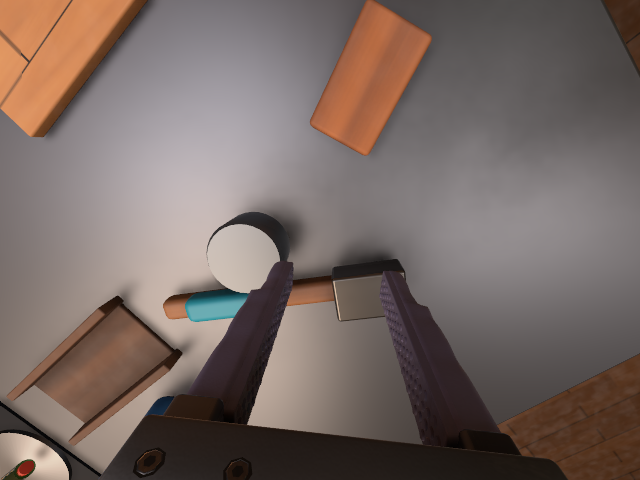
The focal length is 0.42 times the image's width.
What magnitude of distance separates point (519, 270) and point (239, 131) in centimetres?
36.5

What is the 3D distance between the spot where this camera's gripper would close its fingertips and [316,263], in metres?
0.185

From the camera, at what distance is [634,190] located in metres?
0.304

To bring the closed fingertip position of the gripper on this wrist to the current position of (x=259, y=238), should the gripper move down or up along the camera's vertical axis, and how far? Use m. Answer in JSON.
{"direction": "up", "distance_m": 0.025}

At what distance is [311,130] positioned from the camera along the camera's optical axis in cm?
30.5

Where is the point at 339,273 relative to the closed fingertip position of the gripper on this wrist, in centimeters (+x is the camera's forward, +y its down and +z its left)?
(14.9, 1.4, -1.2)

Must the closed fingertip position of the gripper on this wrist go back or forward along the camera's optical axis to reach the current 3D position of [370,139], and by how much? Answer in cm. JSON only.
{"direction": "forward", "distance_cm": 11.7}

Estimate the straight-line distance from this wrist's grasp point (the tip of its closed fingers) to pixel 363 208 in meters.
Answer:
0.176

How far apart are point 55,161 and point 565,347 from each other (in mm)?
674

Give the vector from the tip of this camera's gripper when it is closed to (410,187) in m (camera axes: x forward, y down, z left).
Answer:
(0.150, -0.082, -0.092)

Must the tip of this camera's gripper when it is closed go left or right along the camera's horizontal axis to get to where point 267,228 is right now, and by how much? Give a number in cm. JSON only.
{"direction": "left", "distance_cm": 6.5}

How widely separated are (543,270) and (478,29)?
0.273 m

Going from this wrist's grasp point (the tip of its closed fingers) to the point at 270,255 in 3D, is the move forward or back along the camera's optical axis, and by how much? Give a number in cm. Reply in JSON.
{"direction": "forward", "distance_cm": 12.7}

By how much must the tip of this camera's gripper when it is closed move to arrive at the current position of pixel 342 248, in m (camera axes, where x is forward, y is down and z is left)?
(0.176, -0.013, -0.018)

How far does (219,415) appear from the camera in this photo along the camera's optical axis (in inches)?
2.64

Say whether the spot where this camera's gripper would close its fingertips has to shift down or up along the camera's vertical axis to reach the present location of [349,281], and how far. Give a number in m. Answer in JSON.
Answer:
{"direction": "down", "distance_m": 0.022}

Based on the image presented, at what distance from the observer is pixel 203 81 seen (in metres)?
0.296

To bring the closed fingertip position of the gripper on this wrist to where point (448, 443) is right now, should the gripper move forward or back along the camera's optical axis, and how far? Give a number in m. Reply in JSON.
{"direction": "back", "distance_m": 0.098}

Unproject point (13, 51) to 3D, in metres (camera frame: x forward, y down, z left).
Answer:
(0.283, -0.190, 0.309)

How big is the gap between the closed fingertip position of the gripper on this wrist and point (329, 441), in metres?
0.114
